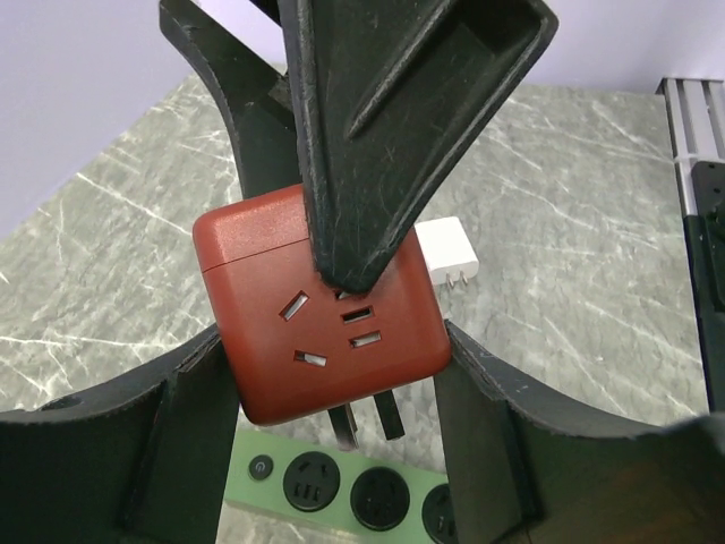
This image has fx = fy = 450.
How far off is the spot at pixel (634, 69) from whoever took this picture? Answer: Roughly 593 mm.
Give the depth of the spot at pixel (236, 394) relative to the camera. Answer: Roughly 128 mm.
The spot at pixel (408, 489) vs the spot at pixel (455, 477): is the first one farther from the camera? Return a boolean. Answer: True
